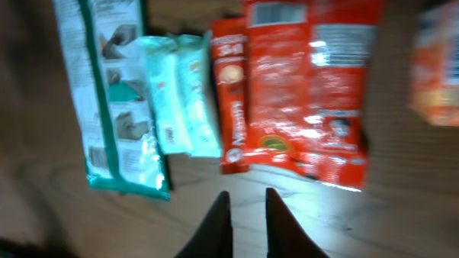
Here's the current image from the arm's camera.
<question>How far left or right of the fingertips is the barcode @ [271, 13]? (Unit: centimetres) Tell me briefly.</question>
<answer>For the barcode @ [271, 13]: 2.3cm to the right.</answer>
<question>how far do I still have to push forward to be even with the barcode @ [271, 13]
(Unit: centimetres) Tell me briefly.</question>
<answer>Approx. 14.1cm.</answer>
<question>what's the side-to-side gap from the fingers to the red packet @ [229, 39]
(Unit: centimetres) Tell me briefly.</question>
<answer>1.2cm to the left.</answer>
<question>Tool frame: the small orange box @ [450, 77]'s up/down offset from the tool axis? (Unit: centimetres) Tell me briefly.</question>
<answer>Approximately 3.3cm up.</answer>
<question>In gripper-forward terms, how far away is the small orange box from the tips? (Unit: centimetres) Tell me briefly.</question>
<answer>7.5cm ahead.</answer>
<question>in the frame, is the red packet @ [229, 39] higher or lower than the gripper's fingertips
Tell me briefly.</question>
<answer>The red packet @ [229, 39] is higher in the frame.</answer>
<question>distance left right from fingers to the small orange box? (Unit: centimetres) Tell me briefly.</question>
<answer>Just about 12.6cm to the right.</answer>
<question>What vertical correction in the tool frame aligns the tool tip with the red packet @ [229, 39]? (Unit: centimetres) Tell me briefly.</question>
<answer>Go 4.4cm up.</answer>
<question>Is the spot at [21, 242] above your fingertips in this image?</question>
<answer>No.</answer>
